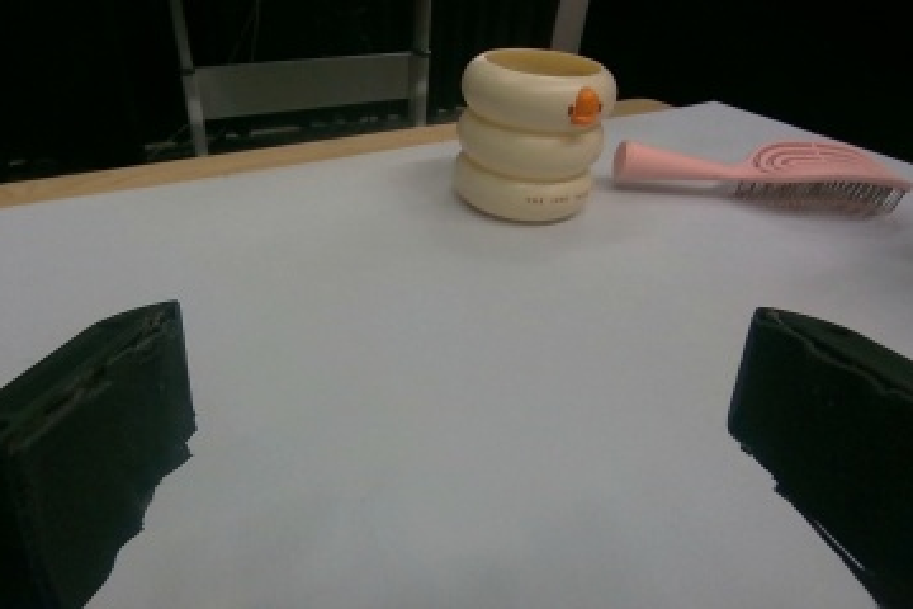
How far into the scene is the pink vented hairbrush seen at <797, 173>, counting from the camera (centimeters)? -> 42.1 cm
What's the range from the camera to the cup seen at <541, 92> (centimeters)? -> 33.5 cm
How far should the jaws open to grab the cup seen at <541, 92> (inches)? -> 3.8 in
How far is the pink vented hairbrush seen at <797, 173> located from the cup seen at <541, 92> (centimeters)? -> 23.7 cm
